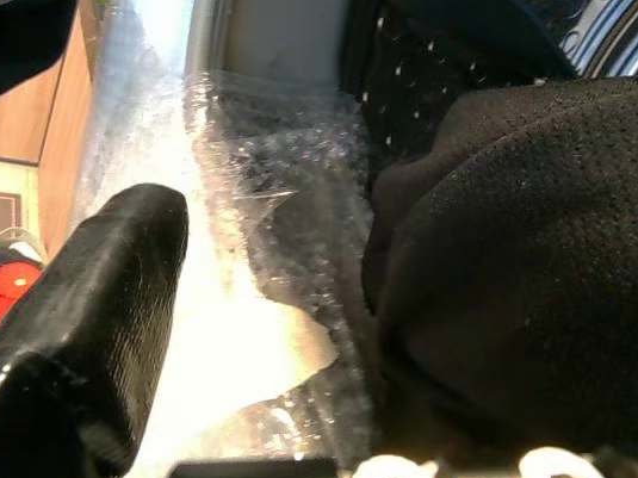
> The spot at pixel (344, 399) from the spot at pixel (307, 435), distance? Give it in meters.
Roughly 0.015 m
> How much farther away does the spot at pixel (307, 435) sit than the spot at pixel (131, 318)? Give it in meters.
Roughly 0.078 m
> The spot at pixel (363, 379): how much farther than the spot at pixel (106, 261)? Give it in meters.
Roughly 0.084 m
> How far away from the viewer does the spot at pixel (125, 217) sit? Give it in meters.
Roughly 0.074 m
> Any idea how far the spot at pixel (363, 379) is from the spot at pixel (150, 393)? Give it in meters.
Roughly 0.086 m
